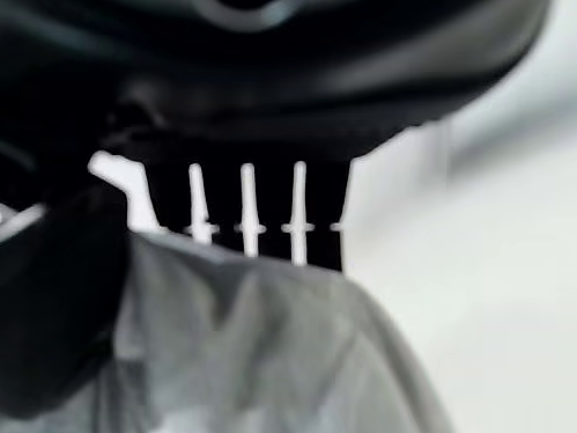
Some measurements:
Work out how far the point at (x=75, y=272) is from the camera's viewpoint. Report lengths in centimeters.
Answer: 6.9 cm
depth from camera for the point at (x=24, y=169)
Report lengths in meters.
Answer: 0.060 m
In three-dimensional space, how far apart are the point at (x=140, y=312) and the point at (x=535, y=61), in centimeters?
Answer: 69.0 cm
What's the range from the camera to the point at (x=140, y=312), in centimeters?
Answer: 8.2 cm
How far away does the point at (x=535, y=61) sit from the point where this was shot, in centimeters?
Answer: 58.1 cm
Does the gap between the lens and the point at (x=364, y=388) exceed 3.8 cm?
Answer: yes
